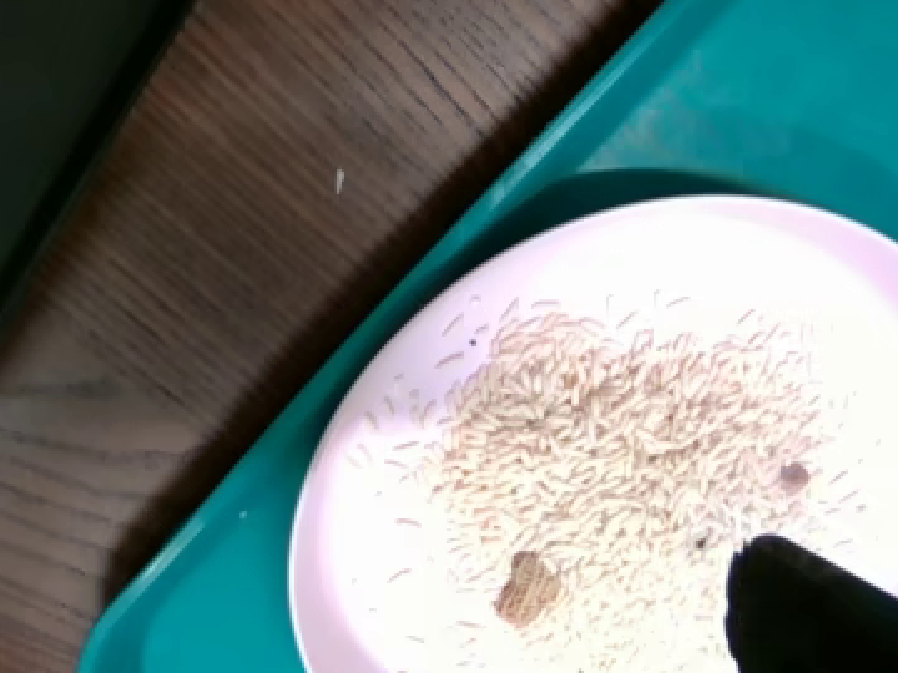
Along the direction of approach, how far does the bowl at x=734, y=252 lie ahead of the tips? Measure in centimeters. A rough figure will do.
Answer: 10 cm
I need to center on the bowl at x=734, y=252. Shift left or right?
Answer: right
